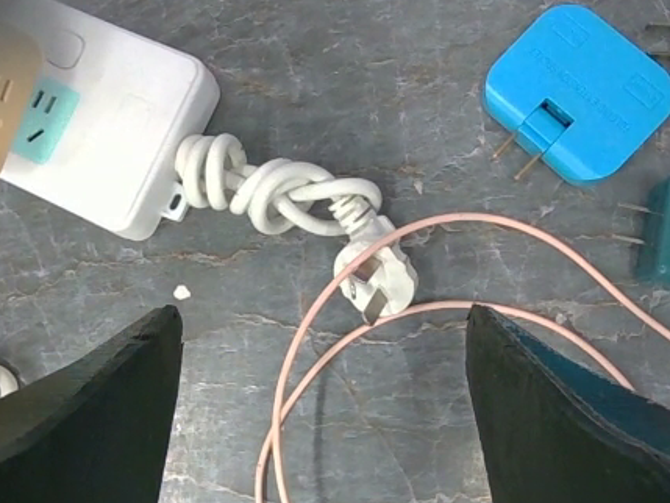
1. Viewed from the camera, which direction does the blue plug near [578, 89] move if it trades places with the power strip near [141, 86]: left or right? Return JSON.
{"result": "left"}
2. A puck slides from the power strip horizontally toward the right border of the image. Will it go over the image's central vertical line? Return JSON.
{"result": "yes"}
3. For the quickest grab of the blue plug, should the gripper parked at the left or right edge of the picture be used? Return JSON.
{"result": "right"}
